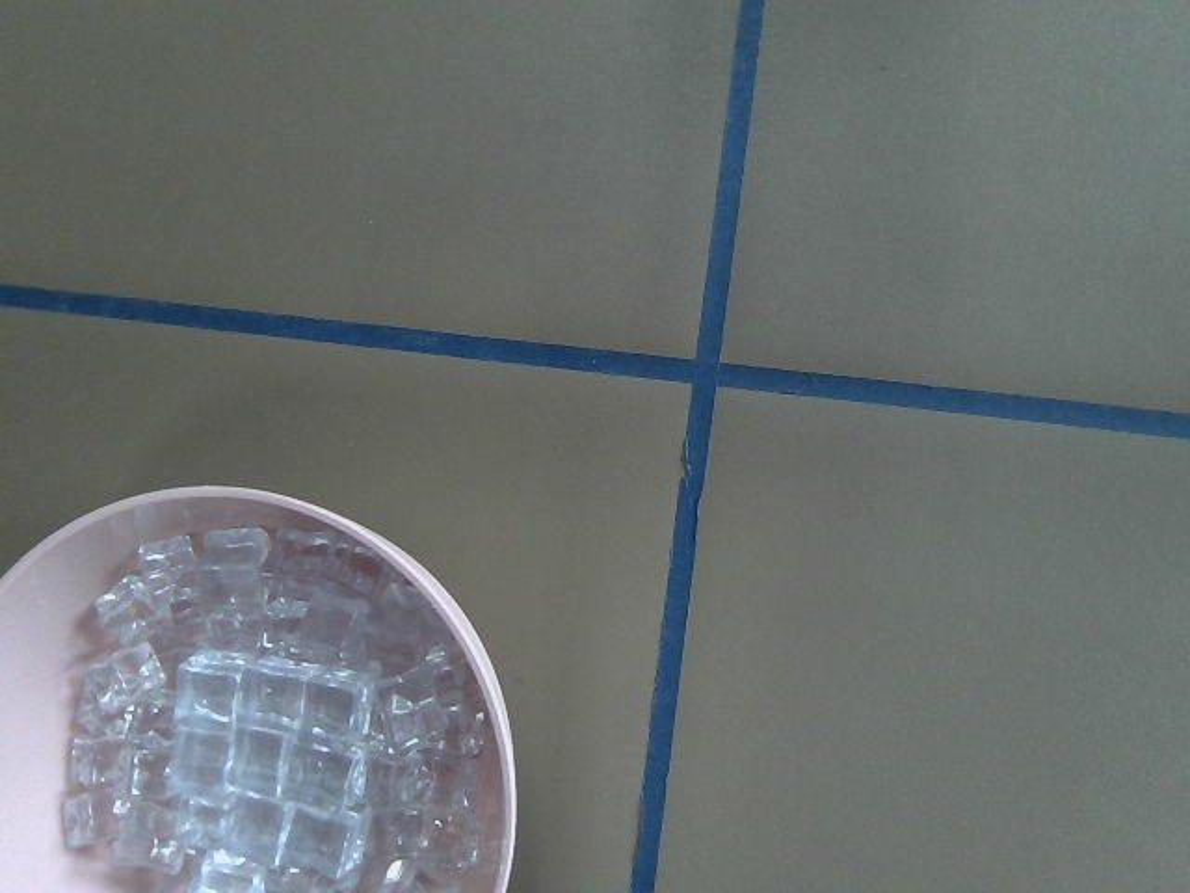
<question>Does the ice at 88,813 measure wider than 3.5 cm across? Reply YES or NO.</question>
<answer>NO</answer>
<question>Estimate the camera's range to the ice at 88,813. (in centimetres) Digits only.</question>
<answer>32.8</answer>
